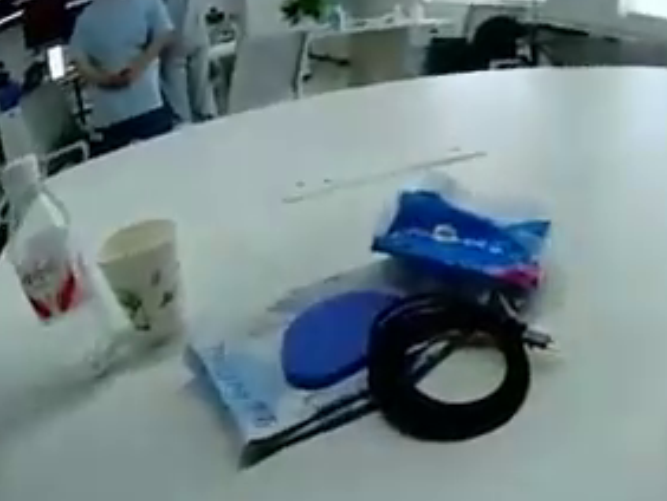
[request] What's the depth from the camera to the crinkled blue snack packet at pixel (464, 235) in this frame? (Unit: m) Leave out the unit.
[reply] 0.403
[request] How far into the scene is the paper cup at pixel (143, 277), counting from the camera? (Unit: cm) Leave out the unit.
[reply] 36.9
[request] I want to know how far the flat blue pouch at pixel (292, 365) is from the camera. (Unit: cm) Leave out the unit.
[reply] 33.2
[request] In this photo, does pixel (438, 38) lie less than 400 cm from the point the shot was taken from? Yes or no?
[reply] Yes
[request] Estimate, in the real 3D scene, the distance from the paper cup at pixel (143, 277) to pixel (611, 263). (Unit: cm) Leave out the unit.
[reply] 39.7
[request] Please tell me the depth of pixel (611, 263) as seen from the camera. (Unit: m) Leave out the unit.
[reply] 0.398
